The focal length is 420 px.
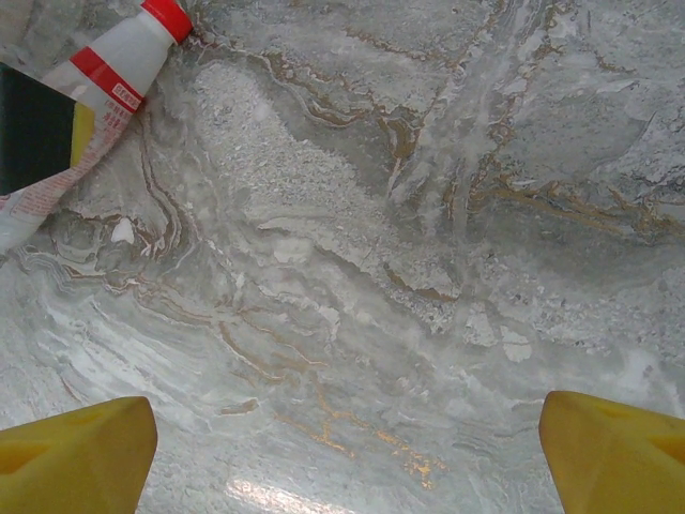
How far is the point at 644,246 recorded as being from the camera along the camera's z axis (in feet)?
0.573

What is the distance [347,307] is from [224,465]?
0.366 ft

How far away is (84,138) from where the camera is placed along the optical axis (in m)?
0.221

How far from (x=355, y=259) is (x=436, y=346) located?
0.060 metres

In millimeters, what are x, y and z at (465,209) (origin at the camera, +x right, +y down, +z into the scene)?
(59, -24, 205)

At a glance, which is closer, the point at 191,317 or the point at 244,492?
the point at 244,492

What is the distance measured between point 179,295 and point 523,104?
0.726ft

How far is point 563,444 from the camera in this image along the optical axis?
0.085 metres

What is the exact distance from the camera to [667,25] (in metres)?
0.186

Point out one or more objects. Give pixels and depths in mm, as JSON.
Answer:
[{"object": "red-labelled bottle", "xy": [102, 80], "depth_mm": 260}]

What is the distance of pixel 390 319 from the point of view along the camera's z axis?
0.209 meters

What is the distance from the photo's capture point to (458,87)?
216 millimetres

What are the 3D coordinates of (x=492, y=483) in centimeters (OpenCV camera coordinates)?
(6.5, 9.8, 18.0)

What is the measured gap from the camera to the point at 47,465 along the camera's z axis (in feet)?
0.207

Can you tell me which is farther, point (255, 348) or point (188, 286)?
point (188, 286)

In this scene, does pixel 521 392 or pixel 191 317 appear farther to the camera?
pixel 191 317

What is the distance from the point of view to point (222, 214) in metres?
0.258

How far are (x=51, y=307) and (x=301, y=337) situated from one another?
0.202 metres
